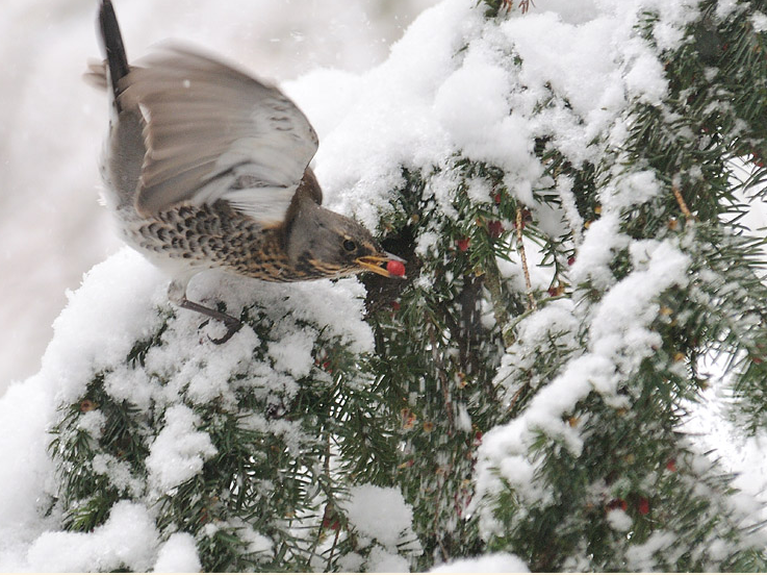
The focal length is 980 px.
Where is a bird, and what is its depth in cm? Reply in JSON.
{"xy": [218, 175], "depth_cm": 54.9}
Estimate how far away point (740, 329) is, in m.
0.400
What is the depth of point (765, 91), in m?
0.443
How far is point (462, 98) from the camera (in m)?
0.539
